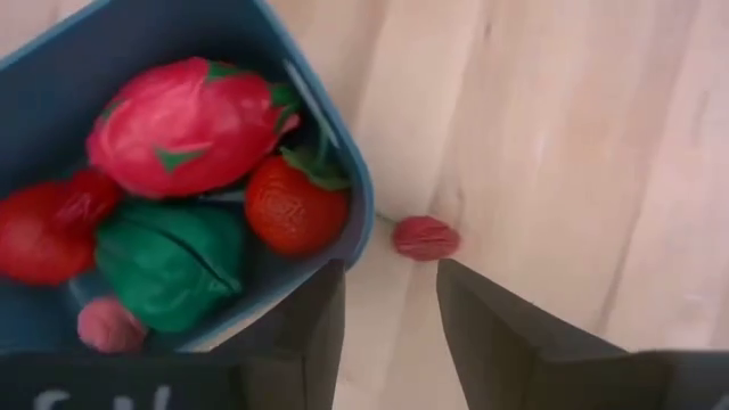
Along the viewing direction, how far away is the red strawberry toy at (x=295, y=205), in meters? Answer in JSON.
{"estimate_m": 0.137}
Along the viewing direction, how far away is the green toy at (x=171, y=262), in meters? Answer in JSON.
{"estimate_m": 0.136}
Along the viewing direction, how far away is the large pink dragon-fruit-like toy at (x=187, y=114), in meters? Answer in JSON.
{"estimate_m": 0.123}
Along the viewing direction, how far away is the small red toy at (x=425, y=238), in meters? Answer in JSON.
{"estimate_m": 0.160}
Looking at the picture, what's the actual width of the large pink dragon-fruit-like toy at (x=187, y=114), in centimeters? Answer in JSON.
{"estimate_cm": 4.6}
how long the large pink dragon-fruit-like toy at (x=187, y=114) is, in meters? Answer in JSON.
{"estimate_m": 0.077}
